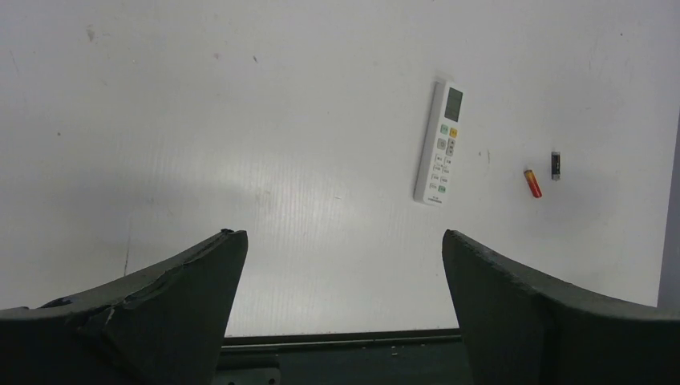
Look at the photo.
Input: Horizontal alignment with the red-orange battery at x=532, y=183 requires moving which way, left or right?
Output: Pretty sure it's right.
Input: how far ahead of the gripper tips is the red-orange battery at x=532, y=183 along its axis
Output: Around 0.246 meters forward.
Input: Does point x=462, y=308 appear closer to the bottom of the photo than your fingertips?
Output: Yes.
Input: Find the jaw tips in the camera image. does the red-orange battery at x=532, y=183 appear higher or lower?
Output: The red-orange battery at x=532, y=183 is higher in the camera image.
